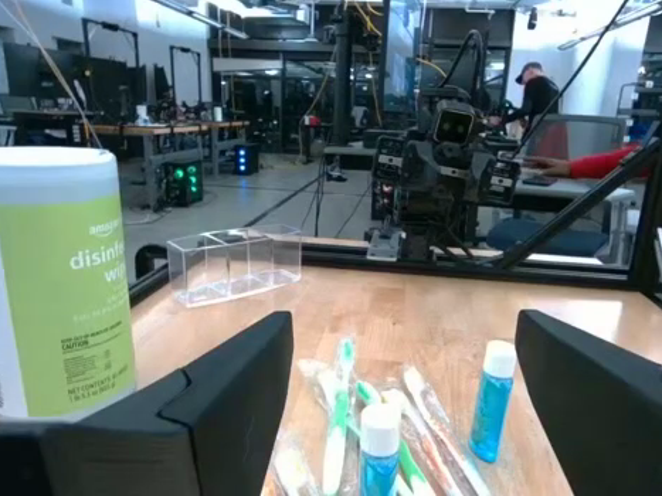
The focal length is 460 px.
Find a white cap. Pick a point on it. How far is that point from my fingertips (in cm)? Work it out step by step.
Where the fingertips would meet: pixel (402, 326), depth ≈ 11.0 cm
White cap: pixel (379, 441), depth ≈ 24.9 cm
Forward = object depth - fingertip depth = 24.9 - 11.0 = 13.9 cm
Right of the fingertips ≈ 0.1 cm
Down from the fingertips ≈ 8.7 cm
Distance = √(forward² + right² + down²) = √(13.9² + 0.1² + 8.7²) = 16.4 cm
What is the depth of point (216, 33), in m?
5.467
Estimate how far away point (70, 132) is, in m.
4.025
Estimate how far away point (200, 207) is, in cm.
451.0
